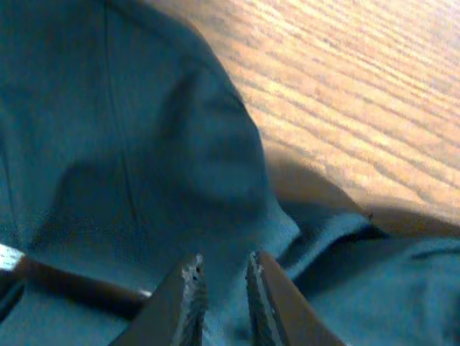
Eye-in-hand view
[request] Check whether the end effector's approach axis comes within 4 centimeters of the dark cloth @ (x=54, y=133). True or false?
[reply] False.
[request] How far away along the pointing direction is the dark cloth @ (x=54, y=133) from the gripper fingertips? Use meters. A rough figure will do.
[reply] 0.09 meters.
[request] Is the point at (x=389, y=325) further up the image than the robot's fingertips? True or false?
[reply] False.
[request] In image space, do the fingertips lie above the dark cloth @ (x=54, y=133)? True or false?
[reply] False.
